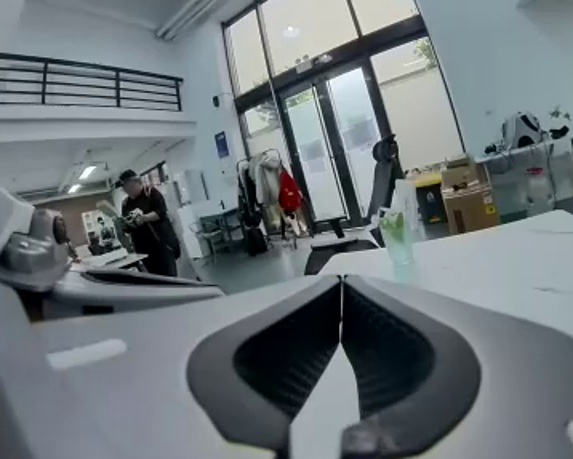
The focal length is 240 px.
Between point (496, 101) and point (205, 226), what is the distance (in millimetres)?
4963

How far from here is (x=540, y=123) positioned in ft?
4.540

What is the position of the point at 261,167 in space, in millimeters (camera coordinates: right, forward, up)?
(-392, 3588, 916)

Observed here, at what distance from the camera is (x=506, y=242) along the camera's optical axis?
1.399 feet

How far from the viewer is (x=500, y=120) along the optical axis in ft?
5.863

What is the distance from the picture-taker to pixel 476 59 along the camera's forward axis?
5.459ft

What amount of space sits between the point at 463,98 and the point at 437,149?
753 millimetres

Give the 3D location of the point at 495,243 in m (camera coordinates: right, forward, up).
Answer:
(0.473, 0.444, -0.065)

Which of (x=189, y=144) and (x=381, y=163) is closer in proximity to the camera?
(x=381, y=163)

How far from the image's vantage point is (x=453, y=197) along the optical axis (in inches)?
74.94

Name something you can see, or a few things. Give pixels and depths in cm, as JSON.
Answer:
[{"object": "green cup", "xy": [394, 229], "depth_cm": 56.7}]

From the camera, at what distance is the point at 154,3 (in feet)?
11.480

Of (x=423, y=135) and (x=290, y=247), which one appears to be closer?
(x=423, y=135)

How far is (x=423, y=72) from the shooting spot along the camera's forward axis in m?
2.268

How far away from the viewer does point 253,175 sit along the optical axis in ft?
12.289

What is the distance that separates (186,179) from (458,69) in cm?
497.4

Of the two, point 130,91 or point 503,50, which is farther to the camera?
point 130,91

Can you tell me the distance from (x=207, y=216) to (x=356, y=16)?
13.699 ft
